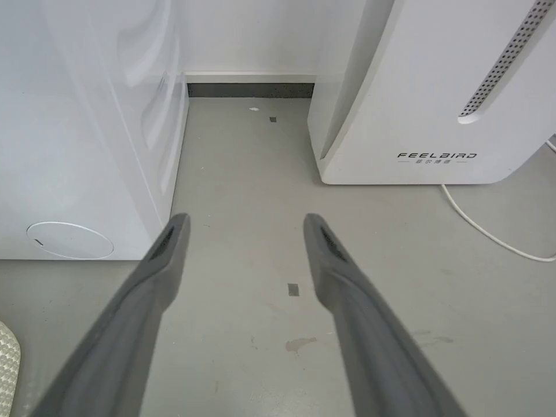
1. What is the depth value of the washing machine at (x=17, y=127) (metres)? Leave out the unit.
0.214
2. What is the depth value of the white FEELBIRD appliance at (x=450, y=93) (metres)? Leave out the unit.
0.429
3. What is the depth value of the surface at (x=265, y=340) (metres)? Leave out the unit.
0.415
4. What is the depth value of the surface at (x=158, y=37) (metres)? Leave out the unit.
0.440
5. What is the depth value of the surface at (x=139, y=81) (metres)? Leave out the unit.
0.339
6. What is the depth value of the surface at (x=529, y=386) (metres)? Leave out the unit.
0.422
